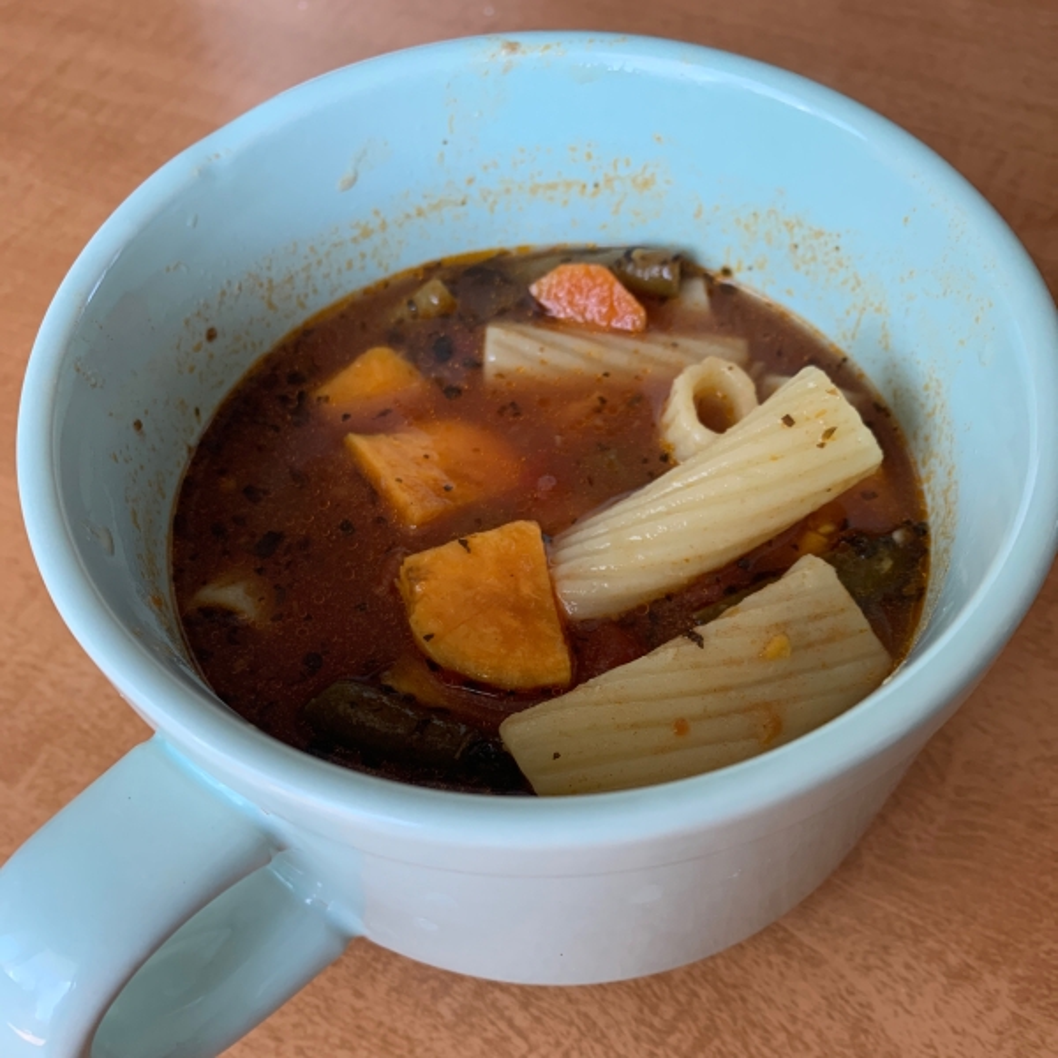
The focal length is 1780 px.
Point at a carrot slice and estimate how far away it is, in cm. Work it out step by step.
Position in the image: (589, 297)
Edge pixels: (536, 281), (646, 316)
Span in pixels = sqrt((646 - 536)**2 + (316 - 281)**2) = 115 px
Physical span ~ 1.6 cm
Distance from the camera = focal length * physical span / span in pixels = 1780 * 1.6 / 115 = 24.8 cm
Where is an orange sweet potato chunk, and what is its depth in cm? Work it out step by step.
Position in the image: (434, 468)
Edge pixels: (358, 466), (519, 468)
Span in pixels = sqrt((519 - 358)**2 + (468 - 466)**2) = 161 px
Physical span ~ 2.1 cm
Distance from the camera = focal length * physical span / span in pixels = 1780 * 2.1 / 161 = 23.2 cm
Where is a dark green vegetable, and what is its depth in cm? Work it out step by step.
Position in the image: (408, 736)
Edge pixels: (309, 702), (522, 780)
Span in pixels = sqrt((522 - 309)**2 + (780 - 702)**2) = 227 px
Physical span ~ 2.6 cm
Distance from the camera = focal length * physical span / span in pixels = 1780 * 2.6 / 227 = 20.4 cm
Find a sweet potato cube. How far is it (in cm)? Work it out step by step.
Position in the image: (489, 609)
Edge pixels: (427, 551), (565, 685)
Span in pixels = sqrt((565 - 427)**2 + (685 - 551)**2) = 192 px
Physical span ~ 2.3 cm
Distance from the camera = focal length * physical span / span in pixels = 1780 * 2.3 / 192 = 21.3 cm
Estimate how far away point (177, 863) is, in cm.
16.6
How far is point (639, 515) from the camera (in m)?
0.22
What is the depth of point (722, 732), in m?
0.18
